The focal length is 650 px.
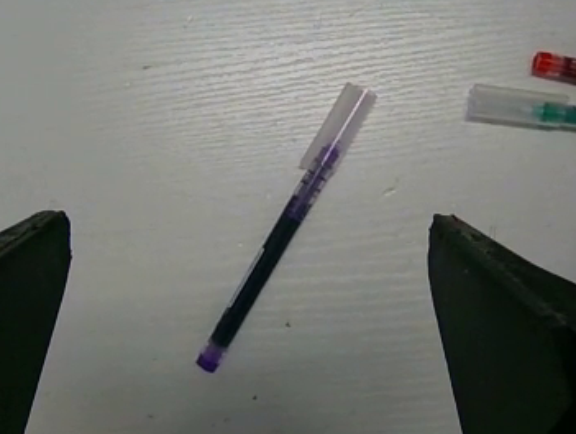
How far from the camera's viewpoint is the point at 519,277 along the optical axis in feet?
0.344

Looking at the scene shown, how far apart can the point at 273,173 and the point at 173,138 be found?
0.048 meters

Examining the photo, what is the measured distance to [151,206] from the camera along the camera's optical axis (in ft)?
0.948

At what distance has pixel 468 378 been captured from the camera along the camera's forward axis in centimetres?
12.3

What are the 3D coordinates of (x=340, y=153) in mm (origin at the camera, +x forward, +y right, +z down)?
(289, 23, -29)

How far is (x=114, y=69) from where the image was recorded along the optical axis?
288 mm

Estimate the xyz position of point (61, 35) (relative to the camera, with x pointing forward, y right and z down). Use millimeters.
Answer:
(288, -105, -84)

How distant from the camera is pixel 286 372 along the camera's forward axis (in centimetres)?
29.0

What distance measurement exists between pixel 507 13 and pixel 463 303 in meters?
0.208

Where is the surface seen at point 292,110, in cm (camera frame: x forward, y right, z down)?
(28.9, 0.2, -4.8)

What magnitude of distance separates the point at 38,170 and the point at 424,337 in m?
0.188

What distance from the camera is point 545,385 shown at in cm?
8.9

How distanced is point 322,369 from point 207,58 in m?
0.148

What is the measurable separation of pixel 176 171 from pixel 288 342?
9.0 cm

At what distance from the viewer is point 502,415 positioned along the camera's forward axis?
106 mm

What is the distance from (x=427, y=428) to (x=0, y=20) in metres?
0.266

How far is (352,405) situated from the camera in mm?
291

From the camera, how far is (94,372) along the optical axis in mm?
290
